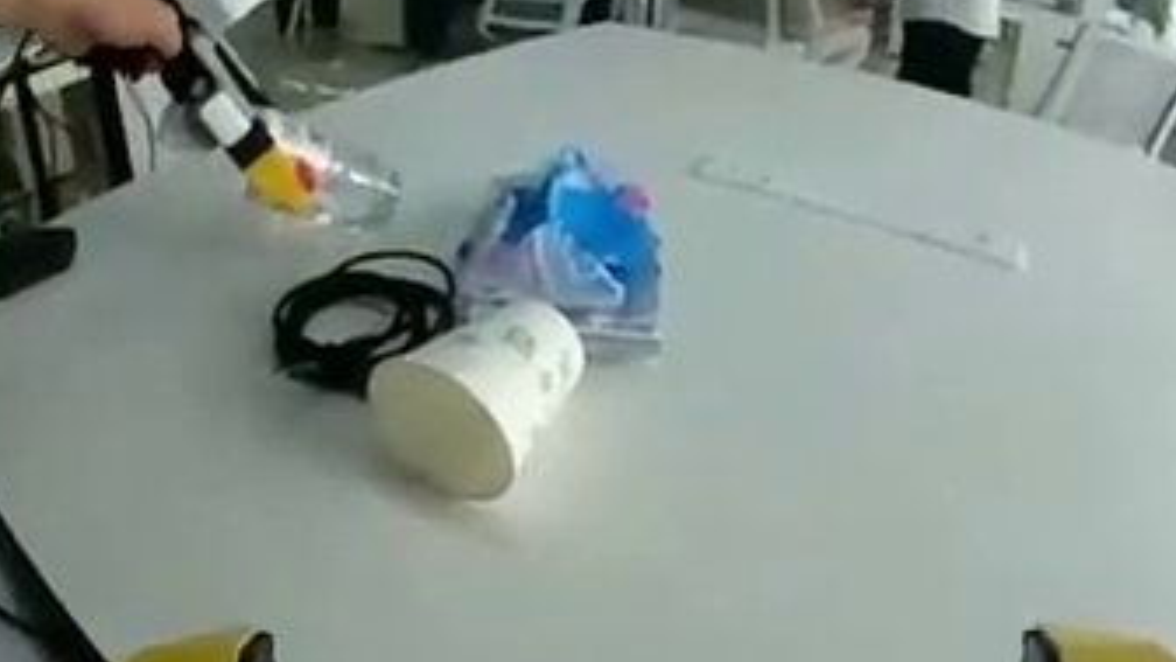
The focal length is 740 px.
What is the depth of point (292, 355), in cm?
37.0
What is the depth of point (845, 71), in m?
1.069
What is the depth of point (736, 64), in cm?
103.9
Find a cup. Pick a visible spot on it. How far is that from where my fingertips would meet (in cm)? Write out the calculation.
Where the fingertips would meet: pixel (701, 627), depth ≈ 12.8 cm
Cup: pixel (463, 404), depth ≈ 28.7 cm
Forward = object depth - fingertip depth = 28.7 - 12.8 = 15.9 cm
Right of the fingertips ≈ -8.1 cm
Down from the fingertips ≈ -2.4 cm
Distance = sqrt(forward^2 + right^2 + down^2) = sqrt(15.9^2 + (-8.1)^2 + (-2.4)^2) = 18.0 cm
